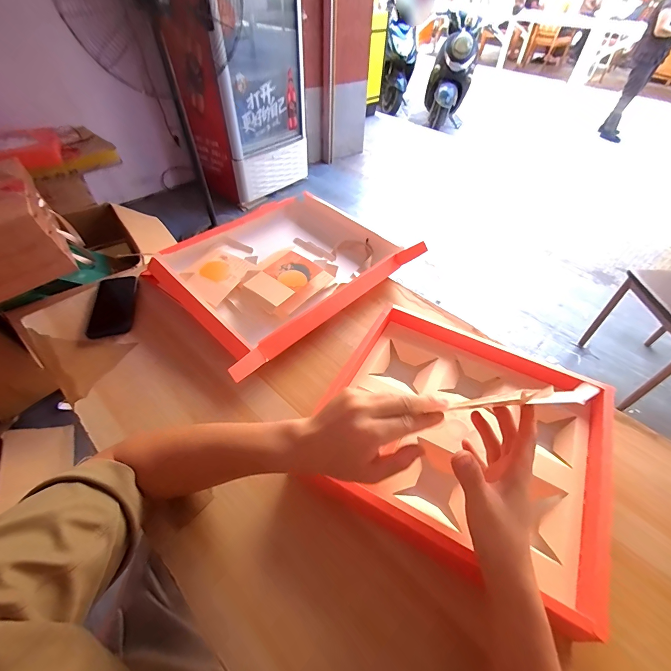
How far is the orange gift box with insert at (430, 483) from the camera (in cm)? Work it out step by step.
Edge pixels: (315, 408), (608, 584)
Physical size ≈ 48.7 cm
Size in the image = √((608 − 315)² + (584 − 408)²) = 342 px
Focal length ≈ 340 px
Depth = focal length × physical size ÷ size in the image = 340 × 48.7 ÷ 342 = 48.4 cm
